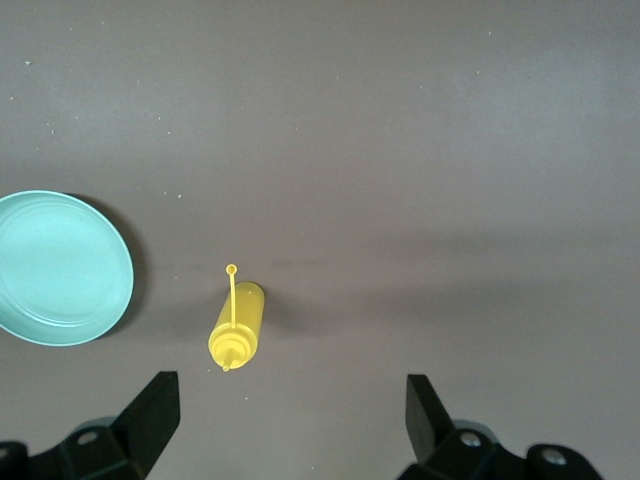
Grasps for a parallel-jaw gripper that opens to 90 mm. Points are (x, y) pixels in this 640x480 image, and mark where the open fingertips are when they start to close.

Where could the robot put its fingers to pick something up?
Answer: [[197, 355], [268, 312]]

